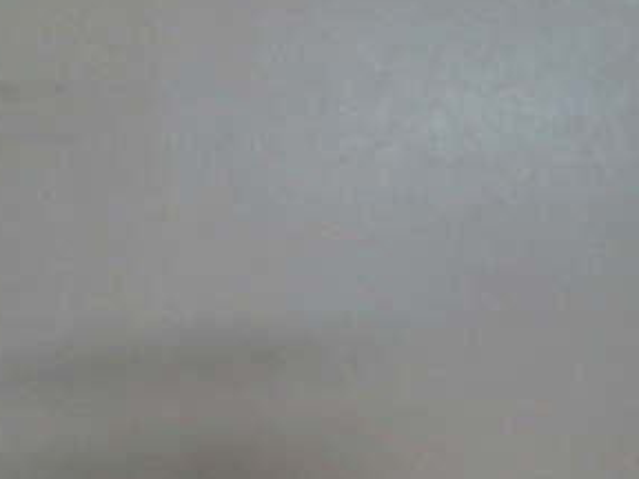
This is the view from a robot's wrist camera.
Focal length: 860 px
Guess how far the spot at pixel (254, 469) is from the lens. It's roughly 25.2 inches from the lens.
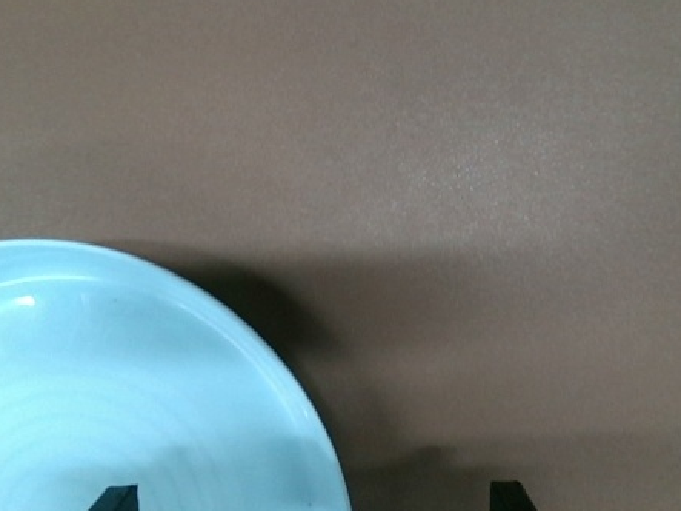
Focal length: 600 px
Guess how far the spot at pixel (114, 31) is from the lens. It's roughly 7.3 inches from the lens.
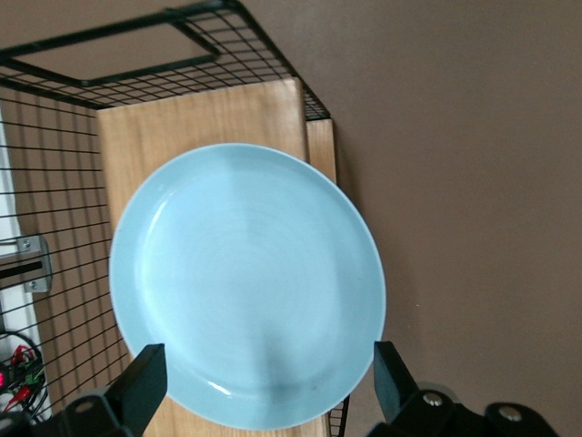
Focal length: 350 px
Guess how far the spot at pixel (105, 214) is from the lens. It's roughly 17.8 inches from the lens.
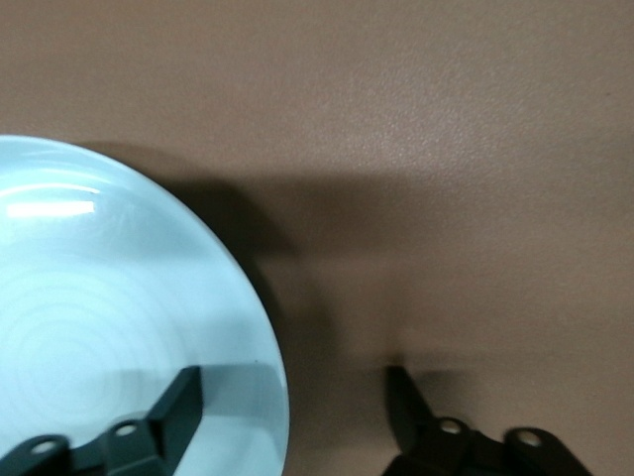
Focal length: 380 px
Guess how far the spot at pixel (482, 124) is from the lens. It's roughly 5.0 inches from the lens.
